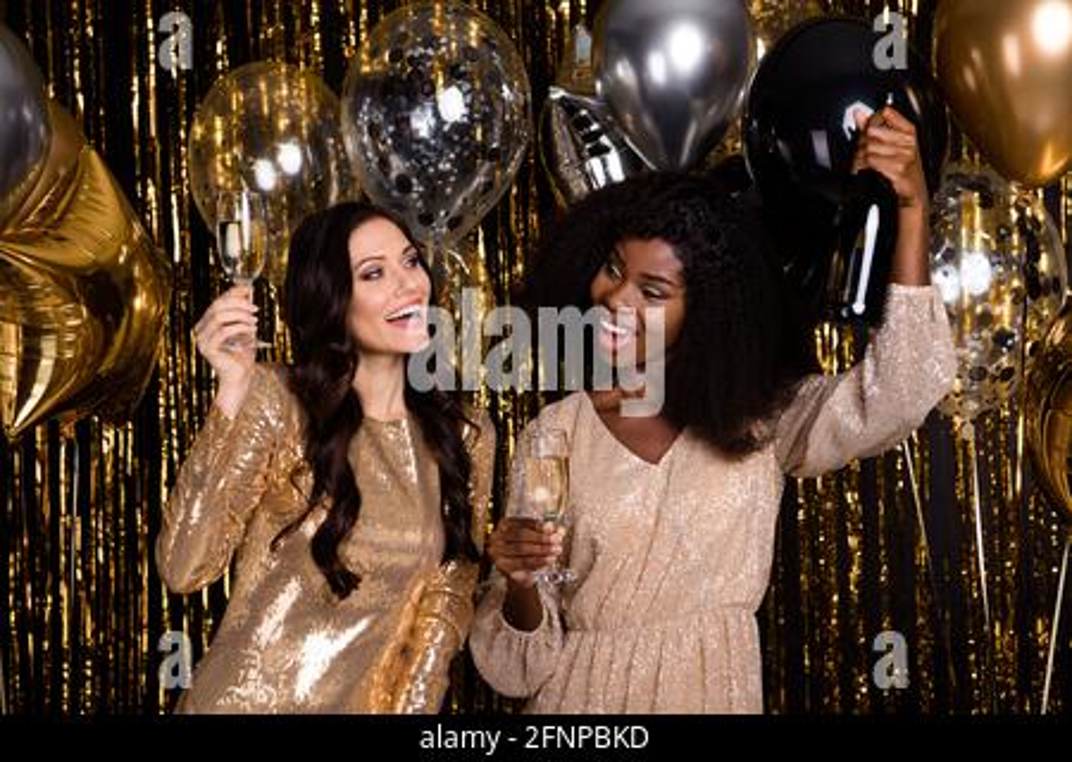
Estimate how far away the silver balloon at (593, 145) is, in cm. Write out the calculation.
Edges: (552, 86), (596, 191)
True span ≈ 17.9 cm
Span in pixels = sqrt((596 - 552)^2 + (191 - 86)^2) = 114 px
Focal length ≈ 1870 px
Distance = focal length * true span / span in pixels = 1870 * 17.9 / 114 = 293.6 cm
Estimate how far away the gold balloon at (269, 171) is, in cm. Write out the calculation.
Edges: (272, 61), (272, 281)
True span ≈ 36.5 cm
Span in pixels = 281 - 61 = 220 px
Distance = focal length * true span / span in pixels = 1870 * 36.5 / 220 = 310.2 cm
